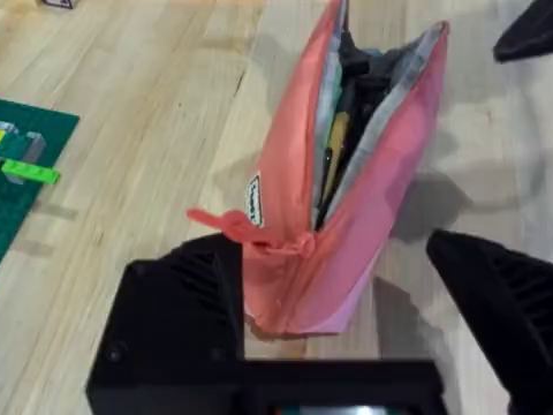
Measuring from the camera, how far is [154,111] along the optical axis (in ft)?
1.086

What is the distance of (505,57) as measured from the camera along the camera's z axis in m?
0.165

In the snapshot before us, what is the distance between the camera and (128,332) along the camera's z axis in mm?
130

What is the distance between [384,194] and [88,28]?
0.314m

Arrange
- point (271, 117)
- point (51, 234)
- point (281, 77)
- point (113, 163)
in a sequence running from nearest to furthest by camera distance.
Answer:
point (51, 234), point (113, 163), point (271, 117), point (281, 77)

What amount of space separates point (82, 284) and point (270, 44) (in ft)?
0.862

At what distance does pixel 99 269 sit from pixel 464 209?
0.260 meters

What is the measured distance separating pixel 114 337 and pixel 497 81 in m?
0.391

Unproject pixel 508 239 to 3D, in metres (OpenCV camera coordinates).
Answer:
(0.163, 0.022, 0.311)

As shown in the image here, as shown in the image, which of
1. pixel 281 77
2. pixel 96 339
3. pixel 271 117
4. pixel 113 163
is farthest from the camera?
pixel 281 77

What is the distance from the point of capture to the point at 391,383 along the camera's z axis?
10.3 centimetres

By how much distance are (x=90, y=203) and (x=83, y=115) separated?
8.2 cm

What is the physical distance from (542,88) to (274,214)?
312 mm

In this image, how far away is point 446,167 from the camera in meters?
0.336

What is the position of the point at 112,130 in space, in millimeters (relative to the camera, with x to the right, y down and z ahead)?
(-127, -59, 316)

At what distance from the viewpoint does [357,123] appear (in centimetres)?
30.7

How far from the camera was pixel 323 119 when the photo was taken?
226 mm

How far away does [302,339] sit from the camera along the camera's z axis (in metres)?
0.256

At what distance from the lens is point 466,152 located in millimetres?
346

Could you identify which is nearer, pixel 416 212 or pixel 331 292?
pixel 331 292

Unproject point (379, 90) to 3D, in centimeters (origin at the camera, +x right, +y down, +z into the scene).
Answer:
(7.8, -8.9, 32.8)

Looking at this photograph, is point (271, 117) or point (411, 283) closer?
point (411, 283)

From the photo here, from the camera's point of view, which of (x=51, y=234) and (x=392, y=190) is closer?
(x=392, y=190)
